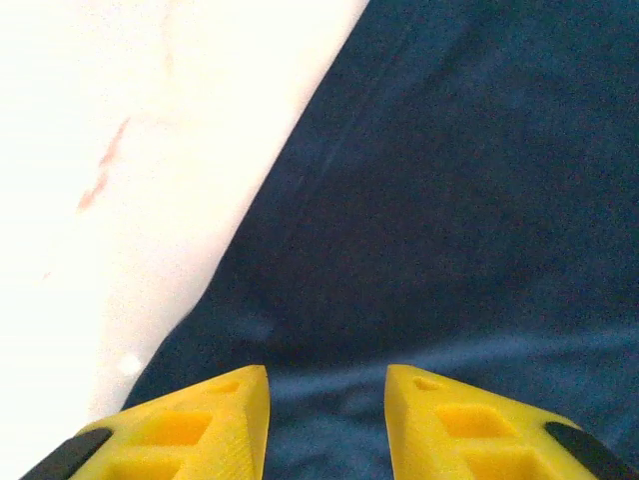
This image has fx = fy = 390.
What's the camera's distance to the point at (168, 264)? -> The camera is 175 millimeters from the point at (168, 264).
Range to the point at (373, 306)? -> Close to 176 millimeters.
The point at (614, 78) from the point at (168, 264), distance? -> It comes to 227 millimeters.
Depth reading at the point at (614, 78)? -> Around 186 millimeters.
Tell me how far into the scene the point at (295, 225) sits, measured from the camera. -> I'd estimate 175 millimeters.
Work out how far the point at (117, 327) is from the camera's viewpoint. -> About 174 millimeters from the camera.
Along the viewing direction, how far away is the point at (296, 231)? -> The point at (296, 231) sits about 175 millimeters away.
